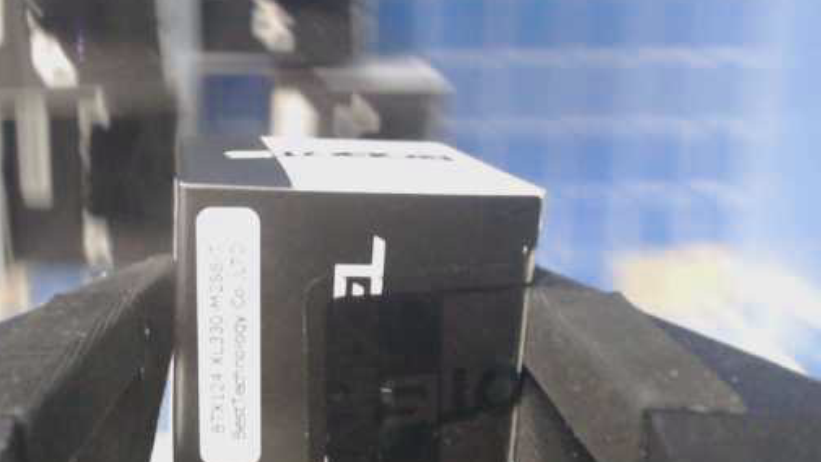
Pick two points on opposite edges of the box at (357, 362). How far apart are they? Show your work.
Real span ≈ 4.5 cm
Edges: (176, 362), (519, 362)
Span in the image = 519 - 176 = 343 px
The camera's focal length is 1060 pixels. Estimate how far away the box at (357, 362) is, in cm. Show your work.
Distance from the camera = focal length × real span / span in the image = 1060 × 4.5 / 343 = 13.9 cm
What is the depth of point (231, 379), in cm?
13.6
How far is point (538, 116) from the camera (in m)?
0.348
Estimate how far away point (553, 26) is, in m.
0.340
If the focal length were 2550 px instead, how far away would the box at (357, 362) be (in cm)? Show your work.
Distance from the camera = focal length × real span / span in the image = 2550 × 4.5 / 343 = 33.5 cm
